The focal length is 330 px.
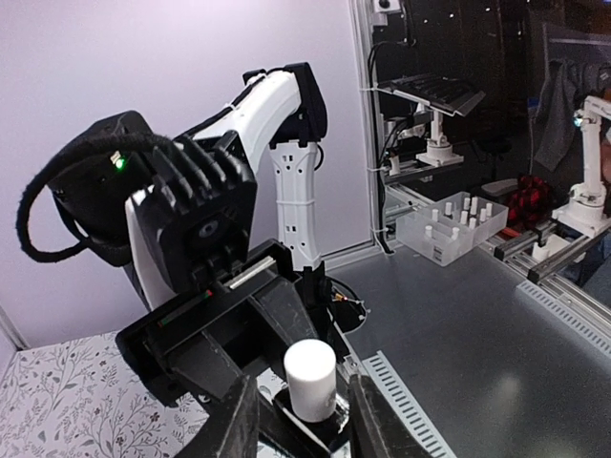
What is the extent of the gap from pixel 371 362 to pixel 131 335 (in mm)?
446

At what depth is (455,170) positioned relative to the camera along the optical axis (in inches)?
48.57

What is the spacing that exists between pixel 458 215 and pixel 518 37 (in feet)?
11.891

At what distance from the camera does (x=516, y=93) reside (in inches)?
120.65

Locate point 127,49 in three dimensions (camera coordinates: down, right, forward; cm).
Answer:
(-33.1, -33.0, 49.2)

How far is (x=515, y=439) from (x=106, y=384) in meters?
0.685

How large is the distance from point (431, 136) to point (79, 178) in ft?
4.333

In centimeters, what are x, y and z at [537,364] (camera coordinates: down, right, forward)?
(22.6, 37.9, 39.9)

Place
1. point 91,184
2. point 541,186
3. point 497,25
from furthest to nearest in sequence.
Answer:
point 497,25
point 541,186
point 91,184

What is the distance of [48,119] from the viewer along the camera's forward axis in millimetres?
486

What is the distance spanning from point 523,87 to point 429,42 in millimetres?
1394

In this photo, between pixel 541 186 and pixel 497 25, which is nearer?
pixel 541 186

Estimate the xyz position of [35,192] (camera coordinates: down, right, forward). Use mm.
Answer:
(-13, -107, 100)

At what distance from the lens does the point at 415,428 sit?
36.6cm

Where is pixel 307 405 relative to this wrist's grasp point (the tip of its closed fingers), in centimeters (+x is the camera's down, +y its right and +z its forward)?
(0.6, 0.1, 0.0)

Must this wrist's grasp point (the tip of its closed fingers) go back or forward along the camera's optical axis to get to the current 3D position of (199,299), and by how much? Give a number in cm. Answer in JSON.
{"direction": "forward", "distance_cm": 4.9}

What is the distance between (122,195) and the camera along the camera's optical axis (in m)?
0.157

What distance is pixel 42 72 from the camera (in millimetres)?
447

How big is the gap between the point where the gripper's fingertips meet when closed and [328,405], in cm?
1.2

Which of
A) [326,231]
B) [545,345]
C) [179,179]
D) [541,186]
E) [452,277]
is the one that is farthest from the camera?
[541,186]

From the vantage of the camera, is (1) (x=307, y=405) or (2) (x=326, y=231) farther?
(2) (x=326, y=231)

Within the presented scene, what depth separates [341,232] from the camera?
0.780m

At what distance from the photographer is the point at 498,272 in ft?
2.045

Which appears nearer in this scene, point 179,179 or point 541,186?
point 179,179

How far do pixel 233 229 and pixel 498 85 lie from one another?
161.76 inches

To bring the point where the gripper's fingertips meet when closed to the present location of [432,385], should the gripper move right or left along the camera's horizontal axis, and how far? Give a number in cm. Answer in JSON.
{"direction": "right", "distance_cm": 19.6}

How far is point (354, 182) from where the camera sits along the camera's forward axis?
0.742 m
